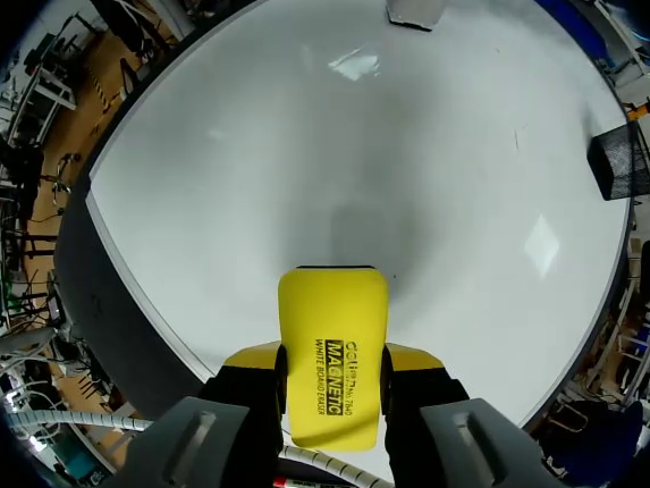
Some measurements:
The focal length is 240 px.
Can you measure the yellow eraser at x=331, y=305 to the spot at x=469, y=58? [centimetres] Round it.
Roughly 26 centimetres.
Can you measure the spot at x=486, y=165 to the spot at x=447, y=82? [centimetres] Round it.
Roughly 8 centimetres.
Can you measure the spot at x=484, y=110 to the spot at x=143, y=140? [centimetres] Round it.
Roughly 32 centimetres.
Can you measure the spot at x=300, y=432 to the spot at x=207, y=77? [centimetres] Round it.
Roughly 27 centimetres.
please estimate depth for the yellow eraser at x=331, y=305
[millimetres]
Roughly 96 millimetres.
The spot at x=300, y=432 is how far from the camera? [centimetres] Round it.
Roughly 9 centimetres.
